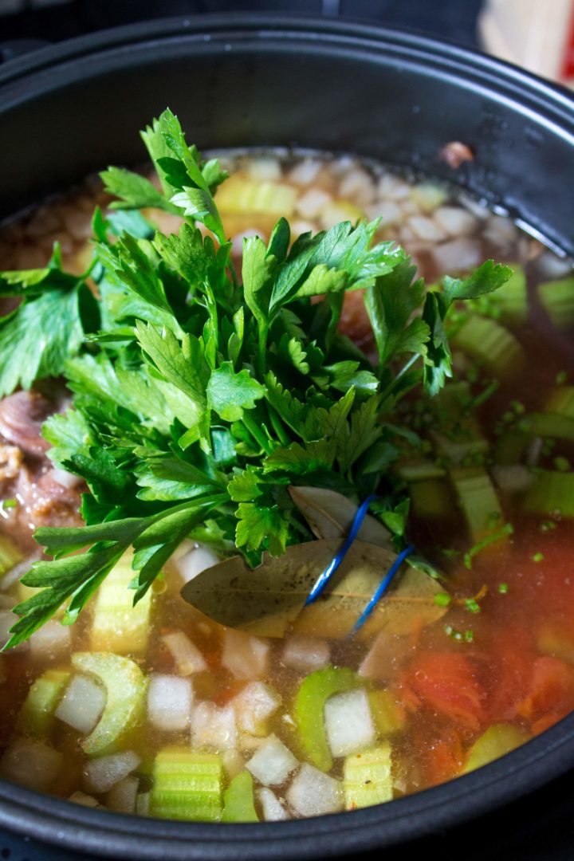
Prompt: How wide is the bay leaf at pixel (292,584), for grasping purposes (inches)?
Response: 1 inch

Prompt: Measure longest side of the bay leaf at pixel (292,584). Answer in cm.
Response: 8 centimeters

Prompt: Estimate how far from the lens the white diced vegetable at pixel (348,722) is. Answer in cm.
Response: 41 centimeters

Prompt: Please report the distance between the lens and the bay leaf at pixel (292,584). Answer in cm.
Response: 42 centimeters

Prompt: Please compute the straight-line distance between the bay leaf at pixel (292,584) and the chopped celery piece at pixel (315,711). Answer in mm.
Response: 36 millimeters

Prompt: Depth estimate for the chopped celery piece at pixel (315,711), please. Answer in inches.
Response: 16 inches

